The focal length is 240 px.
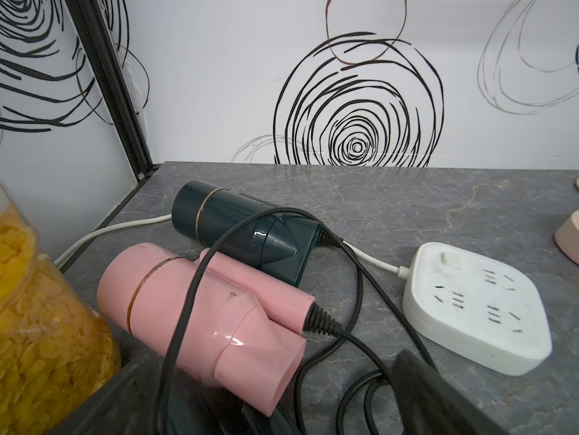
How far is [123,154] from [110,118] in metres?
0.059

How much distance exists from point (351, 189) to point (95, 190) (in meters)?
0.414

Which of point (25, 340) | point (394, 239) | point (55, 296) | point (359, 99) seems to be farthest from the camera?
point (359, 99)

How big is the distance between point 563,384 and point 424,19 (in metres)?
0.445

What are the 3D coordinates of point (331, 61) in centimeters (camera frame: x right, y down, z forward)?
(6.9, -24.6, 41.8)

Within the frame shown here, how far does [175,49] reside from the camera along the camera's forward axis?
0.409 meters

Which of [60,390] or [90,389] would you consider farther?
[90,389]

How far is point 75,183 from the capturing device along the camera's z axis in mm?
344

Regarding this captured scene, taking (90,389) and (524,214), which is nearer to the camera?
(90,389)

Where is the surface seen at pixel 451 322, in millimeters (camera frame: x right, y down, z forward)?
(127, 77, 198)

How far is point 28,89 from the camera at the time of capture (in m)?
0.285

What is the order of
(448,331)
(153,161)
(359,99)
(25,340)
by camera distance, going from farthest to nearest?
(153,161) > (359,99) > (448,331) > (25,340)

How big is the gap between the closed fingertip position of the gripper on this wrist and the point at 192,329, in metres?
0.085

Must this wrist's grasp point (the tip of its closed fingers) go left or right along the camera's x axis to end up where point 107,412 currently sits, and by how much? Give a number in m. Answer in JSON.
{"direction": "left", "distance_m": 0.045}

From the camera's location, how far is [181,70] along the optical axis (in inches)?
16.74

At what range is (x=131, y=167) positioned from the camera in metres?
0.459

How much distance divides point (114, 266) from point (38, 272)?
59 mm

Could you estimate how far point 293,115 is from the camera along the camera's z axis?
0.465m

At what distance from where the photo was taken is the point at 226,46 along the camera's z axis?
40.7 centimetres

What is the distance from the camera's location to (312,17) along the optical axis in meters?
0.385

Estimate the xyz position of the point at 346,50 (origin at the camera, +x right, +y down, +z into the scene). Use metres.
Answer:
(0.092, -0.257, 0.410)

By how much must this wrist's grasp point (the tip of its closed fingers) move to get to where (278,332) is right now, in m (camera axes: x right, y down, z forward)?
(-0.004, 0.029, 0.086)

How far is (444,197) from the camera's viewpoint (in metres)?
0.390

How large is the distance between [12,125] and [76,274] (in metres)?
0.181

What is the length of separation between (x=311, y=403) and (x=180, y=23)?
20.08 inches

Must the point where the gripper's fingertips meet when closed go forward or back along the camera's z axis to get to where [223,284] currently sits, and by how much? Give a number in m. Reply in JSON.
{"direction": "forward", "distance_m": 0.089}

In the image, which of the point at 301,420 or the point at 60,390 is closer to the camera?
the point at 60,390
